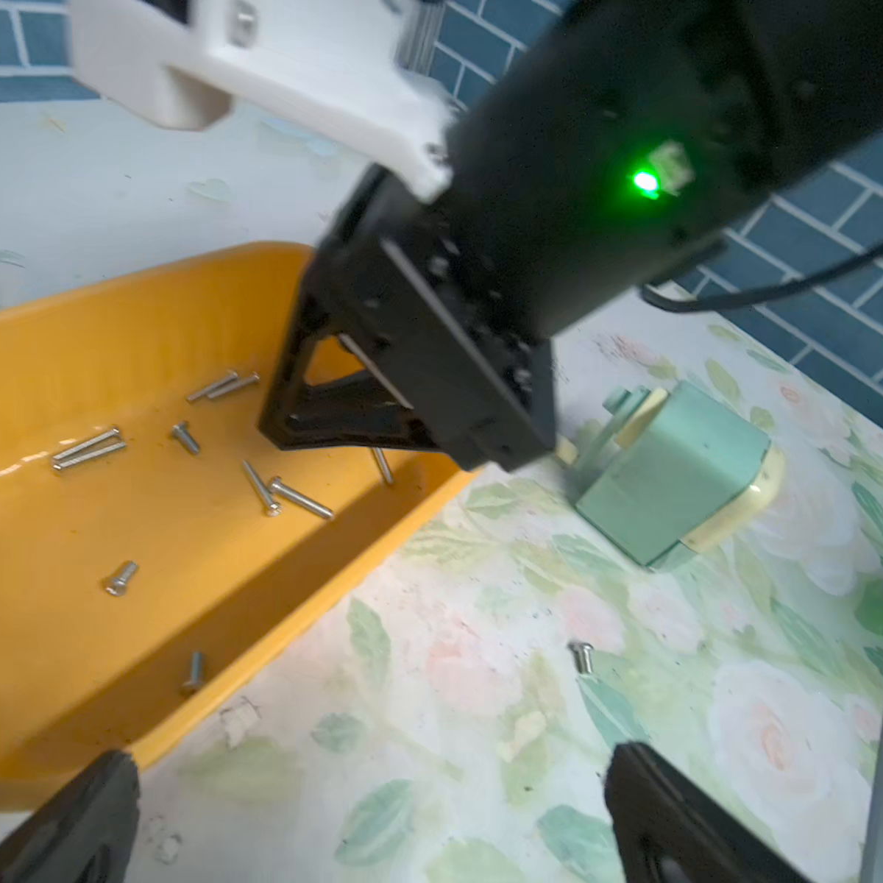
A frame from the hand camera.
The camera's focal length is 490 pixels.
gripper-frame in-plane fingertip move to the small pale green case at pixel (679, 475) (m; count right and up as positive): (0.153, -0.028)
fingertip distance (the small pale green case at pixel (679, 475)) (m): 0.222
